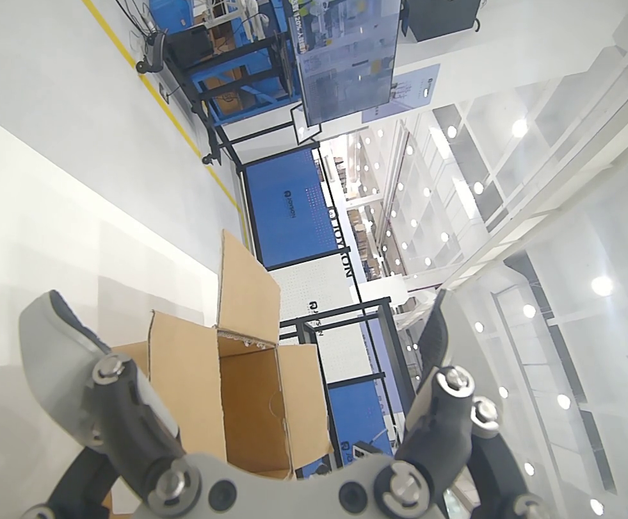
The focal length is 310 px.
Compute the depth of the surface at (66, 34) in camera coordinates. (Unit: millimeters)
1320 millimeters
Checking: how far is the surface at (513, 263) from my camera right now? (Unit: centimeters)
531.7 centimeters
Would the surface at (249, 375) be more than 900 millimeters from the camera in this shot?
no
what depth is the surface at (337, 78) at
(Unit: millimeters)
2642 millimeters
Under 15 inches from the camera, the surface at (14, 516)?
yes
